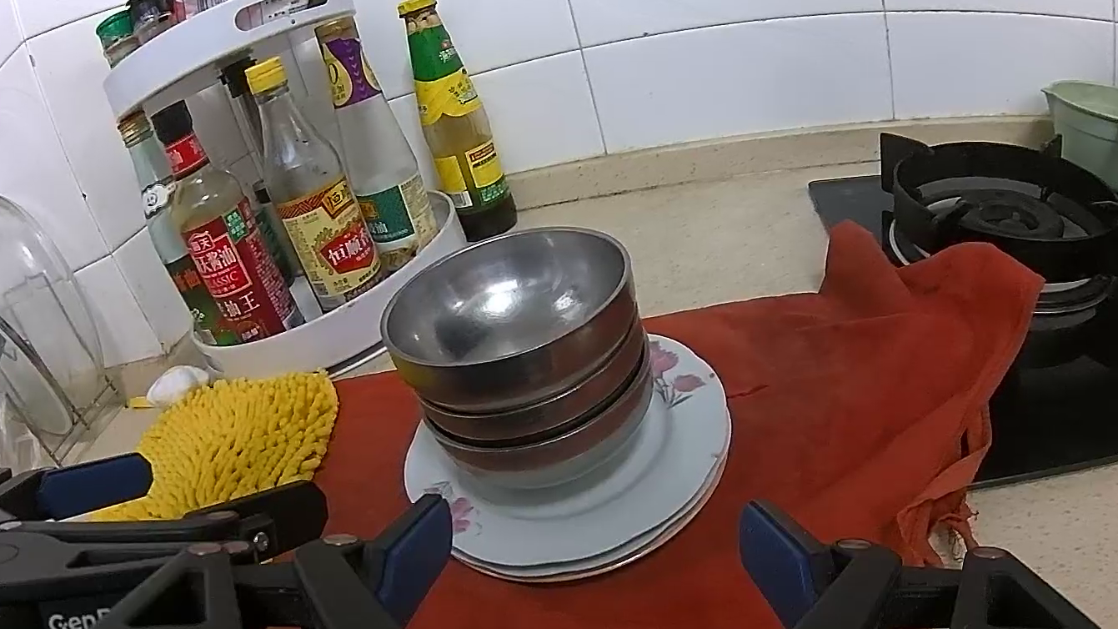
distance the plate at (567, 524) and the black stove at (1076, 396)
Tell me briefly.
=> About 12.0in apart.
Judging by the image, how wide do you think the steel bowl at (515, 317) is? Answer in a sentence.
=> I'd say 4.1in.
